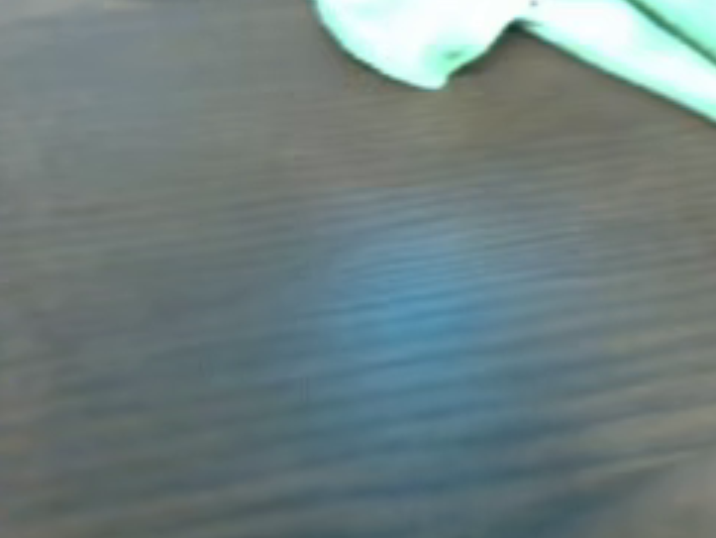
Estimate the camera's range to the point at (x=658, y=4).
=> 0.288 m
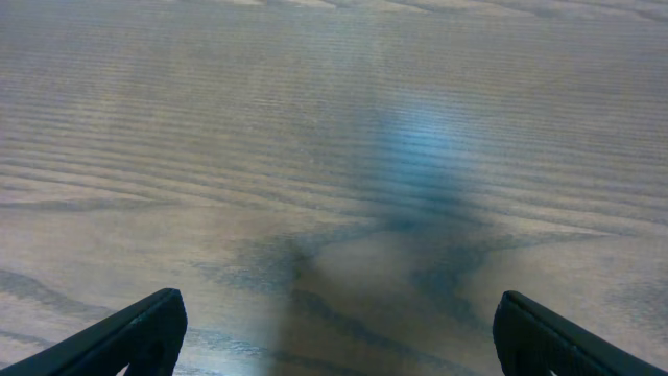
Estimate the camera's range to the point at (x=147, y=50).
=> 0.257 m
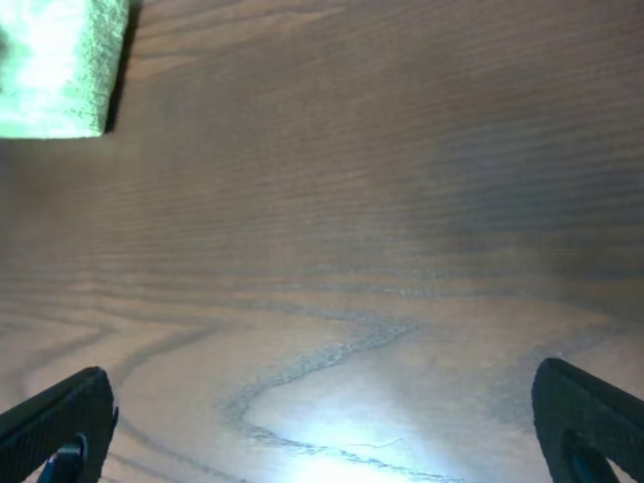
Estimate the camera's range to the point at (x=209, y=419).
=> 0.238 m
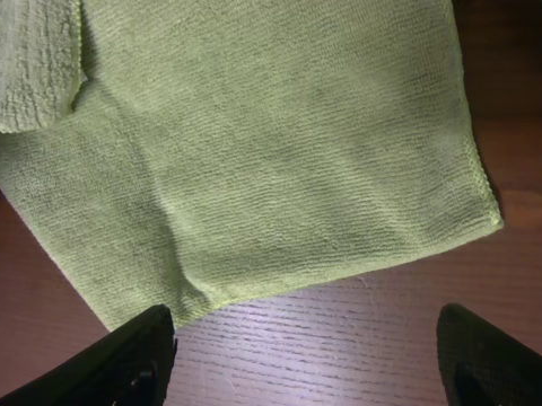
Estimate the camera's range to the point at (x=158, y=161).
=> 0.186 m
